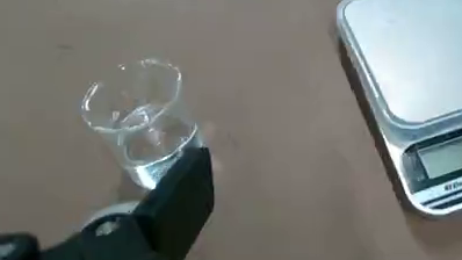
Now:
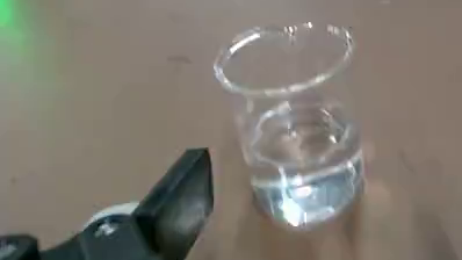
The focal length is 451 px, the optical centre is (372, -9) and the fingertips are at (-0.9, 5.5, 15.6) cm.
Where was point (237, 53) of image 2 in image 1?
[95, 93]
